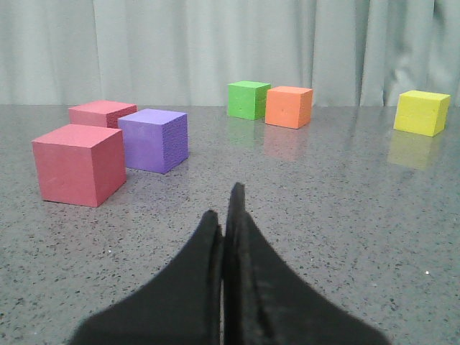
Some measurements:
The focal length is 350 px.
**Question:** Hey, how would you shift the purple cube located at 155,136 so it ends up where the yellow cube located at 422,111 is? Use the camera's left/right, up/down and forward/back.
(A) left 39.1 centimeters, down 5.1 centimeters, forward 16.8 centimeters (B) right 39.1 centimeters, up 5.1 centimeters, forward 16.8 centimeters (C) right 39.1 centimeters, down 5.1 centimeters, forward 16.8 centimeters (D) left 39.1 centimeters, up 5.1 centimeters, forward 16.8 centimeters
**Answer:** (B)

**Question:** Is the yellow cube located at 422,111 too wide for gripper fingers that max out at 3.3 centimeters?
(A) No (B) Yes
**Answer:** (B)

